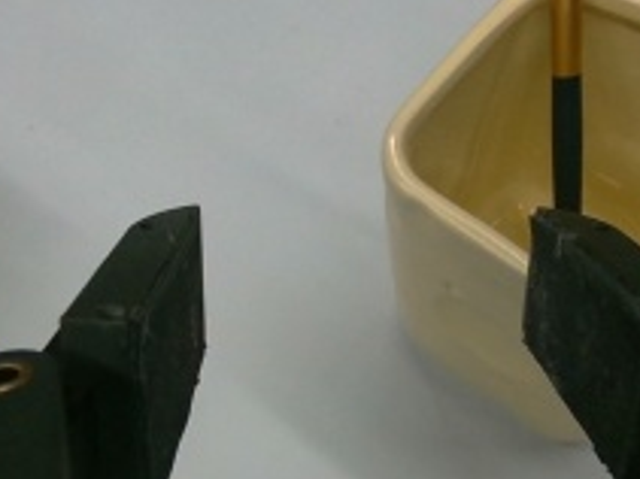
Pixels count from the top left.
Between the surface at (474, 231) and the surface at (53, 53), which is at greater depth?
the surface at (53, 53)
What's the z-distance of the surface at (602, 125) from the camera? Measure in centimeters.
around 19.9 centimetres
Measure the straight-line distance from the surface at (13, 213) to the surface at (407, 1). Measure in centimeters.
around 21.3 centimetres
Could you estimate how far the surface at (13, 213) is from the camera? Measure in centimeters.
around 29.4 centimetres
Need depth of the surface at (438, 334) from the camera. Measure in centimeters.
around 20.1 centimetres
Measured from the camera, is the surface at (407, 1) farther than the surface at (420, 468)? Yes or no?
yes
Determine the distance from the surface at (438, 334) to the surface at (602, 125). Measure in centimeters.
around 8.0 centimetres
